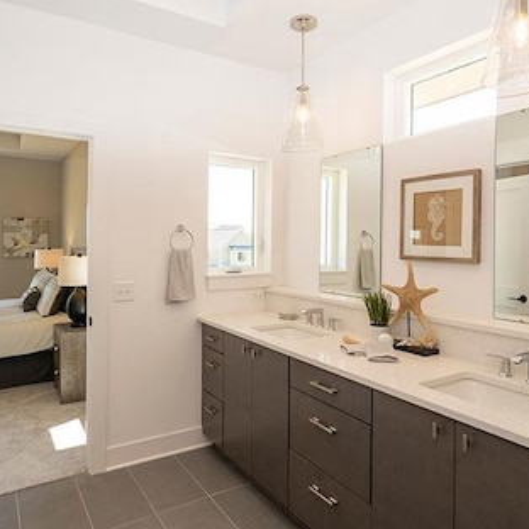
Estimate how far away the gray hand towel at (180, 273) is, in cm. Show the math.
Endpoints: (181, 249), (179, 303)
Actual span ~ 35.9 cm
Span in pixels = sqrt((181 - 179)**2 + (303 - 249)**2) = 54 px
Focal length ~ 440 px
Distance = focal length * actual span / span in pixels = 440 * 35.9 / 54 = 292.5 cm
